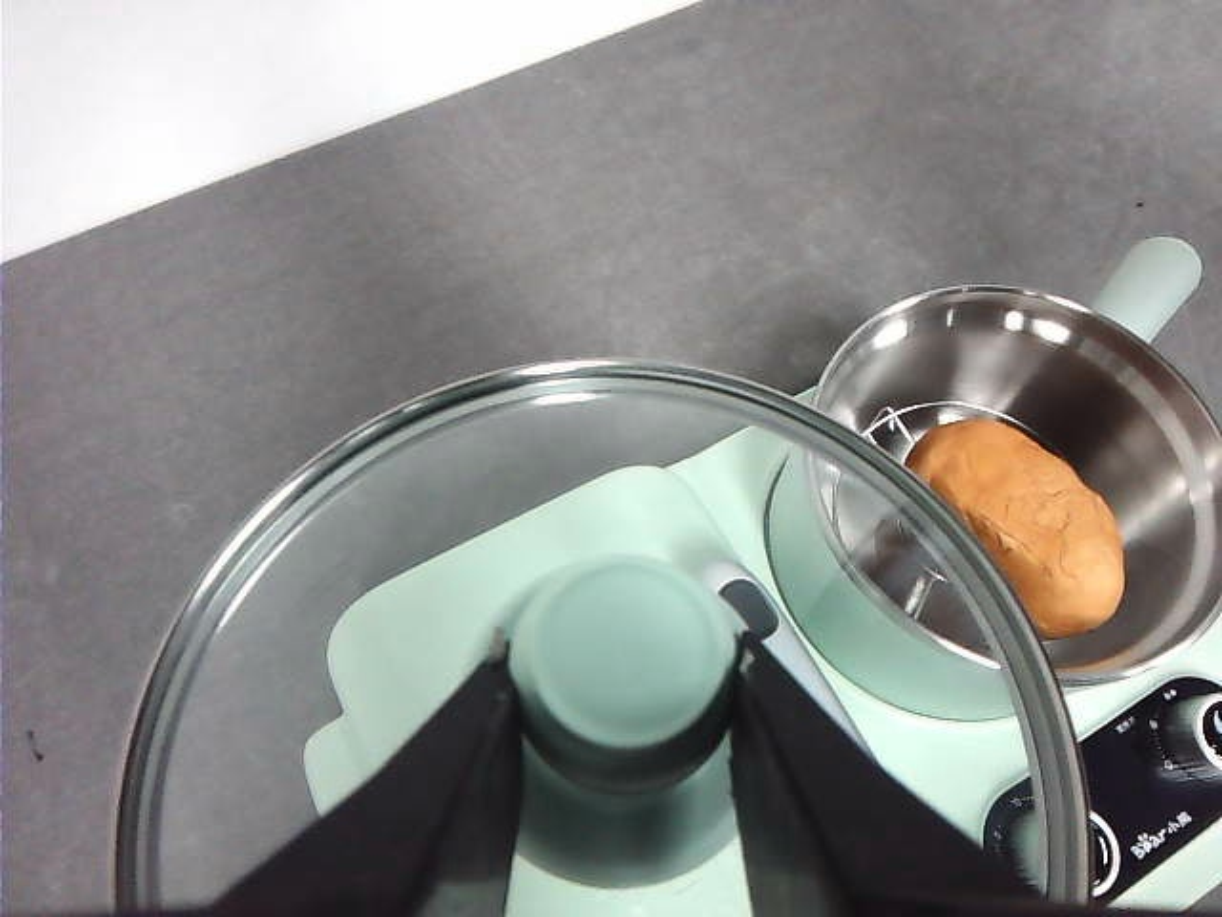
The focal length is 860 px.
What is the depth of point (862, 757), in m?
0.09
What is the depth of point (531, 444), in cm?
45.3
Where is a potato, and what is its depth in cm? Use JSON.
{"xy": [1016, 520], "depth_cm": 31.3}
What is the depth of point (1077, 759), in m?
0.14
